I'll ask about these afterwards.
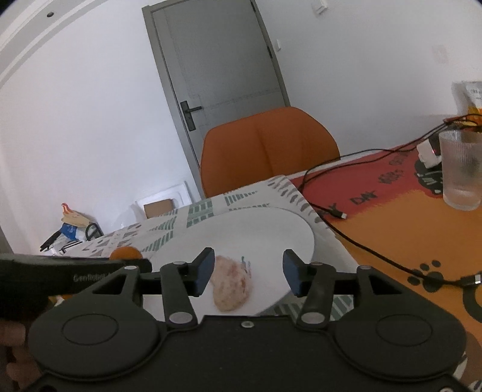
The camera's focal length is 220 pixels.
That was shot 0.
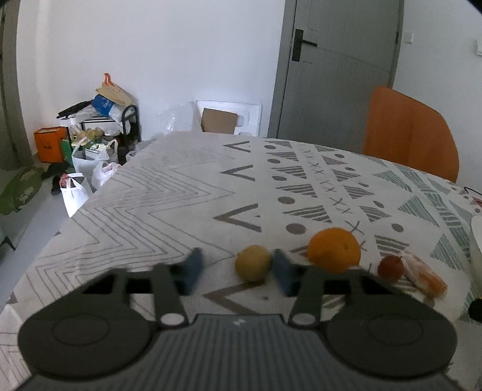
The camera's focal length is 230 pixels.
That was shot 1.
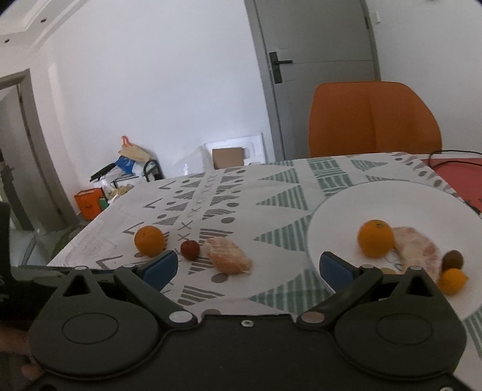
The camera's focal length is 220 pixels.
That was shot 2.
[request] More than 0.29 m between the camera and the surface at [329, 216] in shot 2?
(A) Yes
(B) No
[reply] B
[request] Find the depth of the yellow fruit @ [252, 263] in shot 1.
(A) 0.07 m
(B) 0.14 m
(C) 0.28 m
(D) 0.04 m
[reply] B
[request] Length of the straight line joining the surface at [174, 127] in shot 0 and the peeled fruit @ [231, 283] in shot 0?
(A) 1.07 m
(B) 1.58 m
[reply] B
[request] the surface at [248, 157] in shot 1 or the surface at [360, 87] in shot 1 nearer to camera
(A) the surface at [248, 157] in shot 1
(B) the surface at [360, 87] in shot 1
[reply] A
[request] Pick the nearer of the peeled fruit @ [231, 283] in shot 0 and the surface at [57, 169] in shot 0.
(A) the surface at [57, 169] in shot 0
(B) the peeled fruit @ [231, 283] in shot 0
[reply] B
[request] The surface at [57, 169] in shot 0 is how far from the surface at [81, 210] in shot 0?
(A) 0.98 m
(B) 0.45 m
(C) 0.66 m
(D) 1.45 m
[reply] B
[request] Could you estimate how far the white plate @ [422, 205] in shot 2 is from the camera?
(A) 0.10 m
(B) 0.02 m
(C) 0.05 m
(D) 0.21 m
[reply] D
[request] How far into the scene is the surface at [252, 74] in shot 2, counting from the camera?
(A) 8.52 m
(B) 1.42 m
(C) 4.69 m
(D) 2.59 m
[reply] B
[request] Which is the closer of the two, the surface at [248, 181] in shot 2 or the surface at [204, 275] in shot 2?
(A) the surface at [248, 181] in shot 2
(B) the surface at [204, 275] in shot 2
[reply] B
